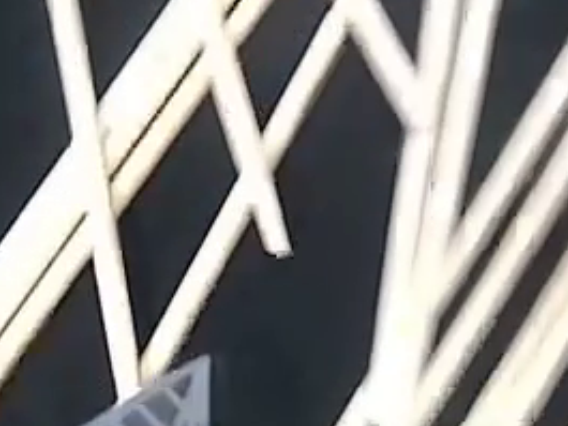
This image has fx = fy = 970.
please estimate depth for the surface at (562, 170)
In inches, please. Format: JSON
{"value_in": 9}
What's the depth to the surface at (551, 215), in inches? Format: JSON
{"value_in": 9}
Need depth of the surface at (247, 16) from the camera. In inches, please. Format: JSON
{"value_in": 8}
